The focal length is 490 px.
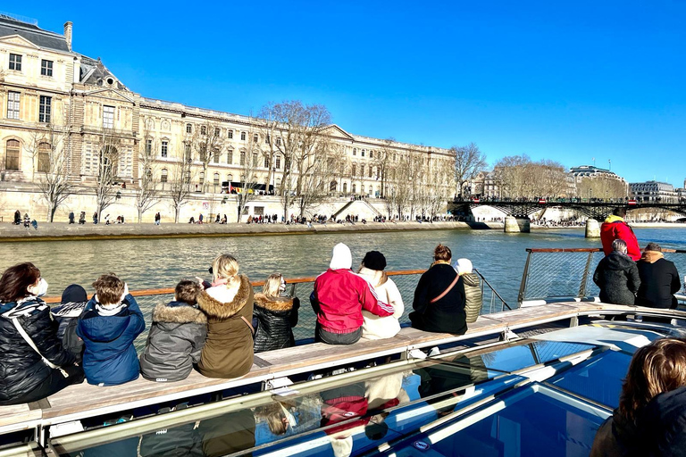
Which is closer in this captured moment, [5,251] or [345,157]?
[5,251]

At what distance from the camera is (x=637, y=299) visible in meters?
6.46

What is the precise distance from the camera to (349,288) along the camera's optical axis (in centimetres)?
420

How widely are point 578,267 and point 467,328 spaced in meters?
4.46

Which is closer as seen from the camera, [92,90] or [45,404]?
[45,404]

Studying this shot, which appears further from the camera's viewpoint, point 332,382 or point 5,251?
point 5,251

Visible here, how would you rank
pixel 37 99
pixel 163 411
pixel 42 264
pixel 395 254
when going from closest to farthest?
pixel 163 411 → pixel 42 264 → pixel 395 254 → pixel 37 99

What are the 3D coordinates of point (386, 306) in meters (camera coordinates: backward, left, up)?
(-4.39, -0.39, -0.70)

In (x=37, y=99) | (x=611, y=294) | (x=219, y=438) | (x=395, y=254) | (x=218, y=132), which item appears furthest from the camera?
(x=218, y=132)

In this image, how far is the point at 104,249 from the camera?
2519 centimetres

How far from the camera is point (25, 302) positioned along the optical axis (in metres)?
2.90

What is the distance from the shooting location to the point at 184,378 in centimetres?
334

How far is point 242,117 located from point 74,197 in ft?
94.1

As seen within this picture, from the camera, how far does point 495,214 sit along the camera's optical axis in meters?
71.9

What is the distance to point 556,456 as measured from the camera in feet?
7.22

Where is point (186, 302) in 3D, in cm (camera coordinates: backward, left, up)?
(-367, 117, -55)

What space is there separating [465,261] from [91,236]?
29.5 meters

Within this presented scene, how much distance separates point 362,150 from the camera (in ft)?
242

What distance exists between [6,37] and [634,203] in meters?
62.5

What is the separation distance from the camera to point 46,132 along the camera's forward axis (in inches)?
1576

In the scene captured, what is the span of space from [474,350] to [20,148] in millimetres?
45373

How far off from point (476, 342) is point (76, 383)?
3.77 metres

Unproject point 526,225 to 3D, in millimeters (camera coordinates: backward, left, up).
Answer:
(-62188, -23270, 396)
